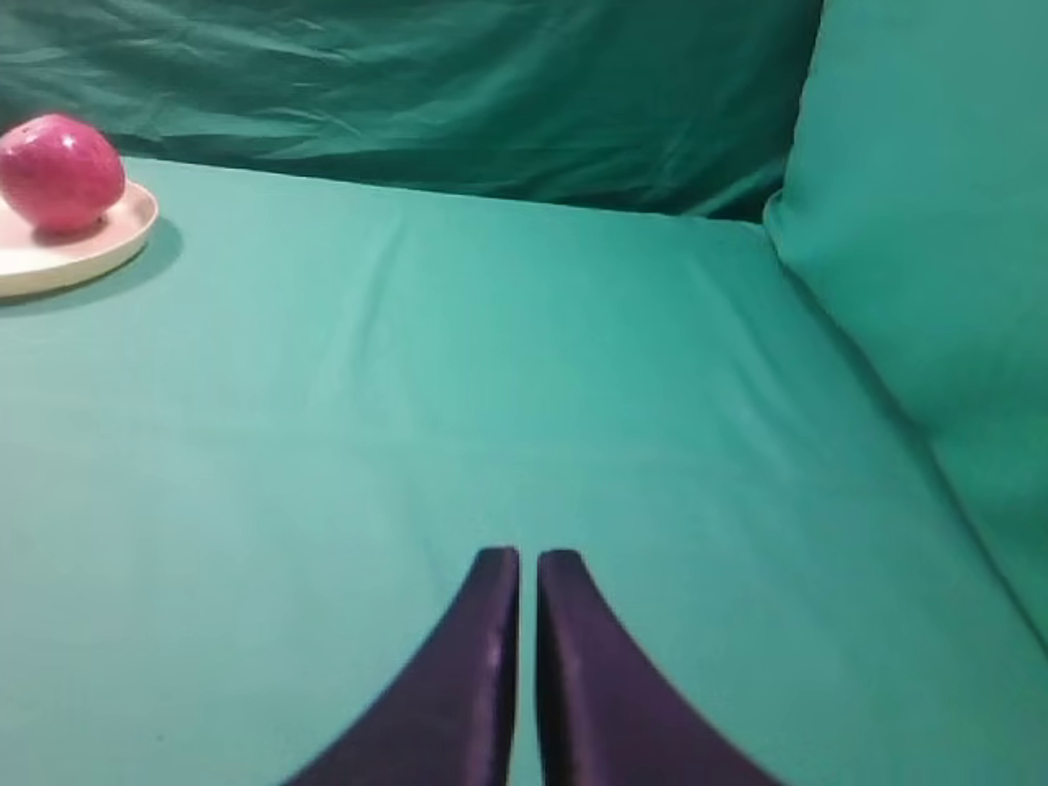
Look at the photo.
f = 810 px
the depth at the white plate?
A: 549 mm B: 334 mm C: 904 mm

A

